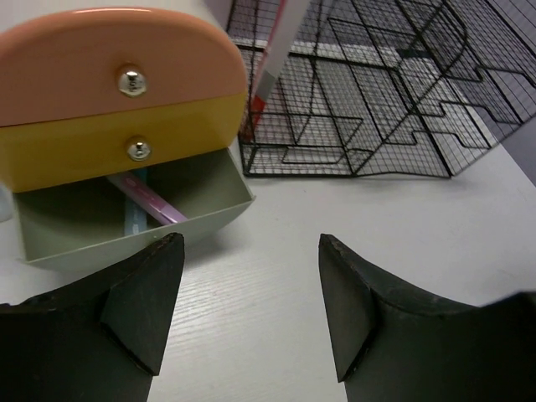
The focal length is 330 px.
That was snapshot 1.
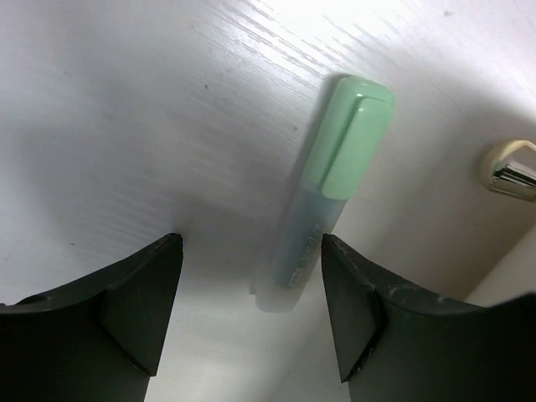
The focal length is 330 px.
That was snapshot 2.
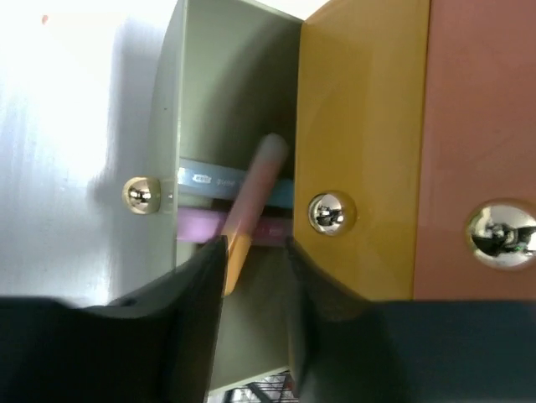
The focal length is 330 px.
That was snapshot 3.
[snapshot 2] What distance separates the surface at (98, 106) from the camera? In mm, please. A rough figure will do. 114
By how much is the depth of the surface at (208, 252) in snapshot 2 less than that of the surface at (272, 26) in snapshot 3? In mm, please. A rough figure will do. 31
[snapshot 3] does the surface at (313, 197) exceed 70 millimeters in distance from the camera Yep.
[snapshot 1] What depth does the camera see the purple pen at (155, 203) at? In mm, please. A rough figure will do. 369
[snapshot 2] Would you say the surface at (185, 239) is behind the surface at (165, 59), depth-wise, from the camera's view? Yep.
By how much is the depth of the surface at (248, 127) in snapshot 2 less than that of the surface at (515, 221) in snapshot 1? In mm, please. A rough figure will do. 469
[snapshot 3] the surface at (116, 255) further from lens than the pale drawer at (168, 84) Yep.
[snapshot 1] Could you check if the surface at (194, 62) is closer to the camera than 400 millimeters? Yep.
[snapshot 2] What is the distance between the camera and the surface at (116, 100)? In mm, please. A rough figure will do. 115
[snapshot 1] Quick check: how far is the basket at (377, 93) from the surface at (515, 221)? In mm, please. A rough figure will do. 354
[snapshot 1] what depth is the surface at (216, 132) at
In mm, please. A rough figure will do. 343
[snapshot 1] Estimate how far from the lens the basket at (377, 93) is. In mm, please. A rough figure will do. 677
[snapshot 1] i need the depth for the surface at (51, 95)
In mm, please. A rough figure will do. 225
